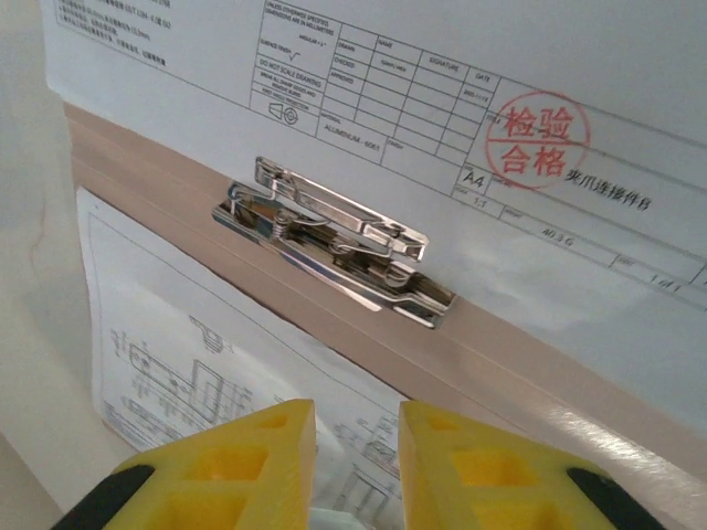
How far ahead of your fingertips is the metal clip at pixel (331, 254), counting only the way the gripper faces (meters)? 0.078
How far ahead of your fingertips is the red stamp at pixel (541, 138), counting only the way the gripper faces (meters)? 0.048
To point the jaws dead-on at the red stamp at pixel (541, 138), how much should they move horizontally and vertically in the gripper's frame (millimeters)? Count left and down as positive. (-48, -51)
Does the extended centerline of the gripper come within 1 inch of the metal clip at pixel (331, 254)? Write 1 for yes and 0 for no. 1
